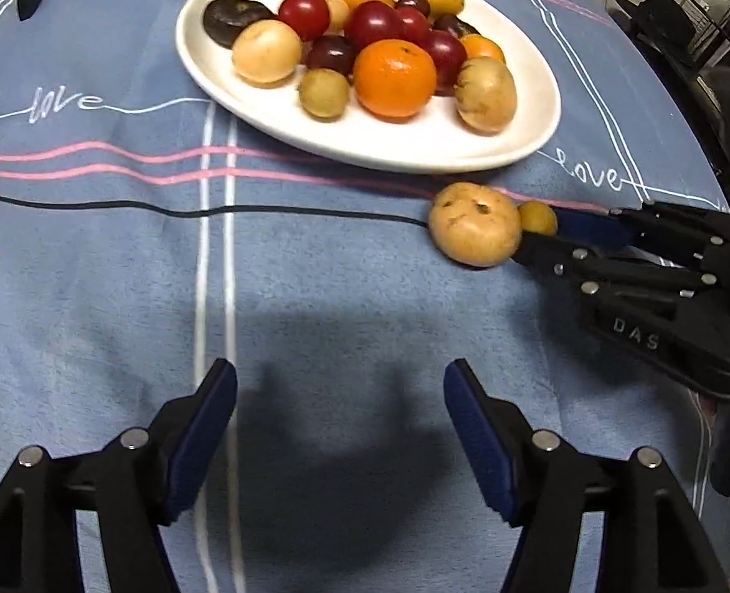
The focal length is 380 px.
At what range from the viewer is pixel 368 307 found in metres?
0.169

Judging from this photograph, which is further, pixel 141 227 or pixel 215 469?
pixel 141 227

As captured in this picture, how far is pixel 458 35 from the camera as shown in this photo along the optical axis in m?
0.220

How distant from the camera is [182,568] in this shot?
0.113 metres

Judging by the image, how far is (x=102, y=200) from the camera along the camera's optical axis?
0.152m

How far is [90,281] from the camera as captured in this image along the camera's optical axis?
0.141m

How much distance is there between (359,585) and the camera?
0.128 metres

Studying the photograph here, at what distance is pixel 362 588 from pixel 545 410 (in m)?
0.119

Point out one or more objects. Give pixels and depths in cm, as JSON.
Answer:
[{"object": "blue tablecloth", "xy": [90, 256], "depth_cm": 14.4}]

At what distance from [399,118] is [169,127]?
130mm

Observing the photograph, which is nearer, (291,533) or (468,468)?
(291,533)

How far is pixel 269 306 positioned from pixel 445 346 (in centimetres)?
8.0

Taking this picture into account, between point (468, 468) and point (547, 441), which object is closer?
point (547, 441)

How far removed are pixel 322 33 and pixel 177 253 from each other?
14.7cm

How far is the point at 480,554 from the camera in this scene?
0.465ft

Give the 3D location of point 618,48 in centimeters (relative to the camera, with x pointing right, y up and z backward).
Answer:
(32.7, 29.6, -32.3)

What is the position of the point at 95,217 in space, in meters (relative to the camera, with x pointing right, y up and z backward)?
(-0.130, 0.036, -0.149)

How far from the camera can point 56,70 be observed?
0.165 meters
